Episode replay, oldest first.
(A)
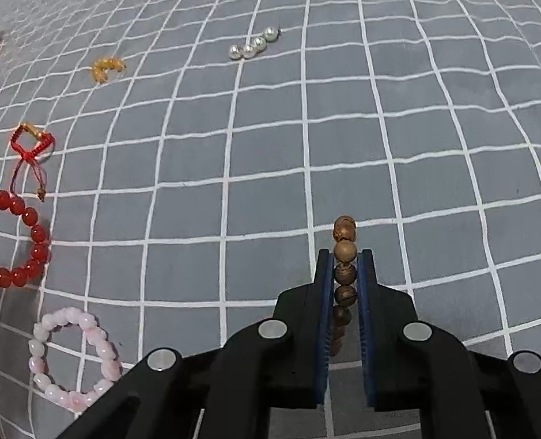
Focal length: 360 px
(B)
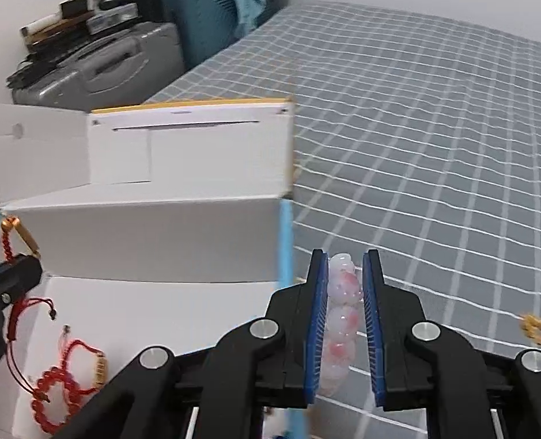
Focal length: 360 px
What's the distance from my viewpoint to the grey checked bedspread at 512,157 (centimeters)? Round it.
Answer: 47 centimeters
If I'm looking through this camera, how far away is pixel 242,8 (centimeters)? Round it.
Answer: 91 centimeters
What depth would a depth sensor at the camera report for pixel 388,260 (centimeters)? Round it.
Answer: 37 centimeters
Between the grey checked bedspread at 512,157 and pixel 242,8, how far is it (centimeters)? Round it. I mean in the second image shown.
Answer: 84 centimeters
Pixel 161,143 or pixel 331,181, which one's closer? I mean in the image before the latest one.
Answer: pixel 331,181
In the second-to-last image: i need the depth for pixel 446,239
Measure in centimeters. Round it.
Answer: 17 centimeters
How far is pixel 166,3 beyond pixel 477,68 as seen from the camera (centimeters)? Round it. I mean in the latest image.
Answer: 13 centimeters
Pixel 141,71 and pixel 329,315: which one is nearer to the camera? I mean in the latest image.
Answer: pixel 329,315
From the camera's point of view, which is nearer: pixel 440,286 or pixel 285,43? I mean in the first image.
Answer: pixel 440,286
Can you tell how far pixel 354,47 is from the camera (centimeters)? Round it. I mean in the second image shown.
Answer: 83 centimeters
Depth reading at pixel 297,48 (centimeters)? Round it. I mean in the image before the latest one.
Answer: 25 centimeters
